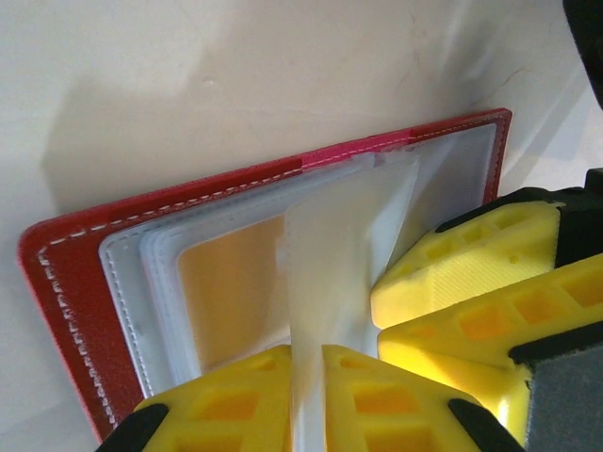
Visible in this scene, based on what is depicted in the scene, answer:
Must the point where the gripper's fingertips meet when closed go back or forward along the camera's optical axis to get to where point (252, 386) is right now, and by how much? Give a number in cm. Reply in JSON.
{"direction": "back", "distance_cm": 2.2}

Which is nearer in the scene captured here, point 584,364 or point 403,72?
point 584,364

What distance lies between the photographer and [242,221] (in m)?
0.082

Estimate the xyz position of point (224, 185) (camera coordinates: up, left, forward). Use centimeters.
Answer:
(0.9, 1.6, 7.9)

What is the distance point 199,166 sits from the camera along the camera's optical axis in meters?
0.076

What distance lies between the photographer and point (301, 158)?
0.297 ft

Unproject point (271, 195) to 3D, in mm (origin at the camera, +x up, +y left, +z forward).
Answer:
(7, 7, 86)

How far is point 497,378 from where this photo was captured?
0.238ft

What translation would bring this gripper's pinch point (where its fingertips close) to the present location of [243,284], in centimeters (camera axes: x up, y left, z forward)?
(2.1, 1.5, -0.5)

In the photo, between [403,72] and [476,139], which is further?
[476,139]

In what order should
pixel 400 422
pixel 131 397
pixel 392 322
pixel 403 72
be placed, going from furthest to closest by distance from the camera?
pixel 392 322
pixel 403 72
pixel 131 397
pixel 400 422

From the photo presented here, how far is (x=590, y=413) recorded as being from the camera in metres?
0.071

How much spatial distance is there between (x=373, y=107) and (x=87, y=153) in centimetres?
7.0

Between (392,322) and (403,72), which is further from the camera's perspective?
(392,322)

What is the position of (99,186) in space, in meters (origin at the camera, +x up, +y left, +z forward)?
(0.007, 0.036, 0.066)

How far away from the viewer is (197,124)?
0.073m

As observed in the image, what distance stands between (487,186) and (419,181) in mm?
49

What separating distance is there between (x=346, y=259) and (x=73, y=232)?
0.235ft

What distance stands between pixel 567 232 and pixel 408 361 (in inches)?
2.55

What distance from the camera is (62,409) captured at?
0.250 ft

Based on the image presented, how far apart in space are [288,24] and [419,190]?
71mm

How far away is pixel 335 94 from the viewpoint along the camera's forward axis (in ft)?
0.299

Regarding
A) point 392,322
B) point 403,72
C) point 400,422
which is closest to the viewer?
point 400,422

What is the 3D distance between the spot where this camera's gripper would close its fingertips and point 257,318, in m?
0.017

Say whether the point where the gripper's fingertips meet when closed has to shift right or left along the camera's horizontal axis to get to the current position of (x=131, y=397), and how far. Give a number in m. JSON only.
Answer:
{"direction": "left", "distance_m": 0.039}

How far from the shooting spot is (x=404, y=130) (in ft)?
0.364
